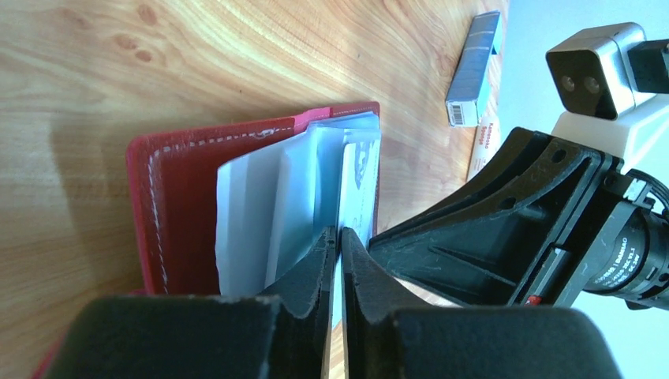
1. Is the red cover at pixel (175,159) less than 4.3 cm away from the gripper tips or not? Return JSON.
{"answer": false}
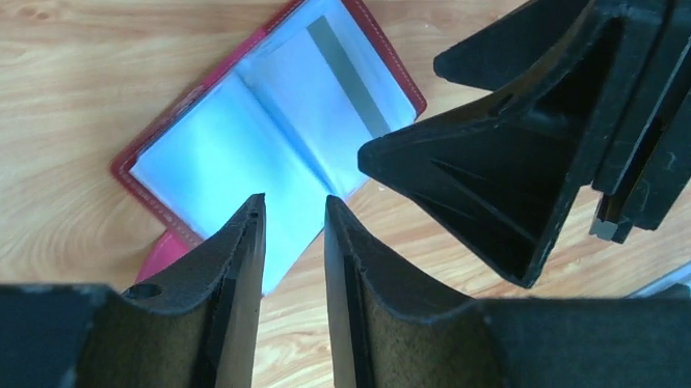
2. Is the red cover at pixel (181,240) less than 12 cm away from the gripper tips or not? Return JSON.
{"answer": true}
